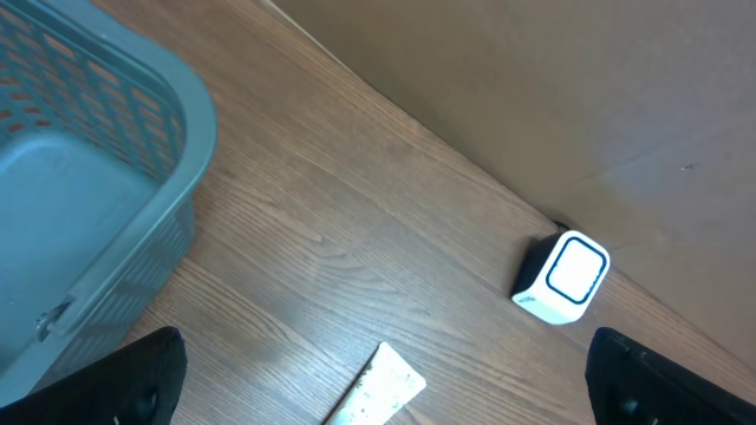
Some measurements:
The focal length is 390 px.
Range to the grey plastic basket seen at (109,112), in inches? 13.8 in.
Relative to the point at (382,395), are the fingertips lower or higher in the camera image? Higher.
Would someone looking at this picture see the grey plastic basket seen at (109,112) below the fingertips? No.
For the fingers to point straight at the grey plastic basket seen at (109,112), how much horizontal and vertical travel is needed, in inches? Left: 9.9 in, then up: 0.1 in.
